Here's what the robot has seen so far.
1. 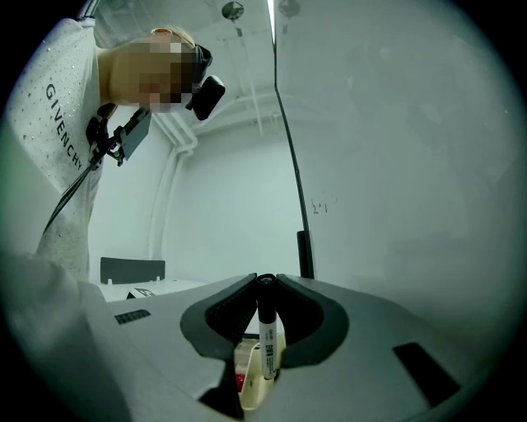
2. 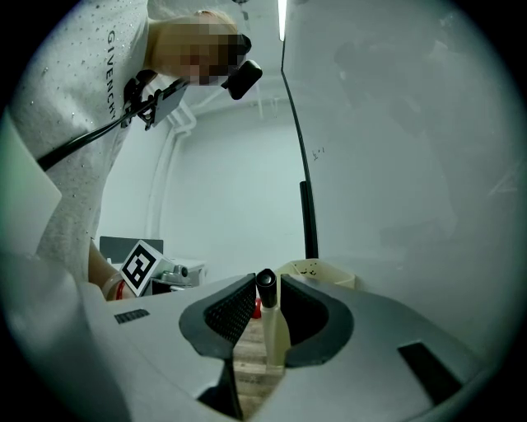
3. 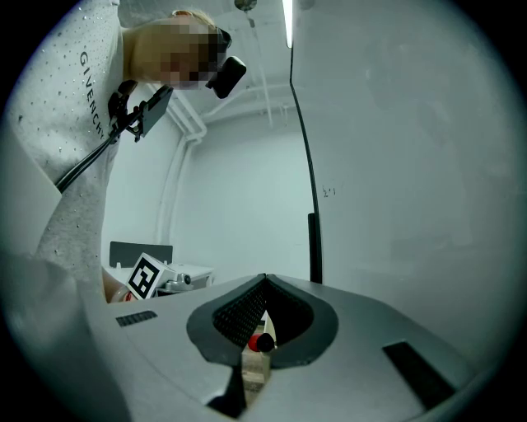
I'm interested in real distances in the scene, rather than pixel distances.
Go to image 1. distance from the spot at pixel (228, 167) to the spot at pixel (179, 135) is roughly 1.03 m
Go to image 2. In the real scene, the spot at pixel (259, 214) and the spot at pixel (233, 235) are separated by 0.44 m, point to point.
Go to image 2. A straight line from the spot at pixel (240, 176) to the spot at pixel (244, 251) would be 1.03 m long.
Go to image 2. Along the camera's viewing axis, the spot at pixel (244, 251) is 1.57 m out.
